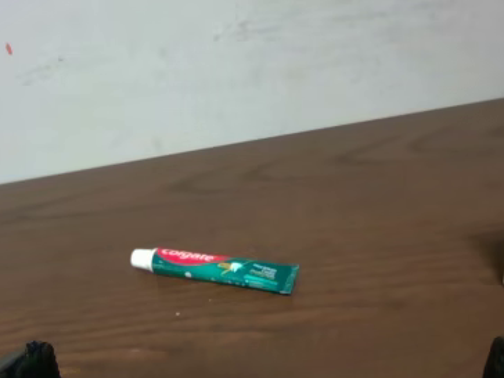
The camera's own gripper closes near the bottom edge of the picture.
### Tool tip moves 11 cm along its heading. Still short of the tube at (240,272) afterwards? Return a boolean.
true

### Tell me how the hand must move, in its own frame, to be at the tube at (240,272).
left: 1.7 cm, down: 14.0 cm and forward: 23.5 cm

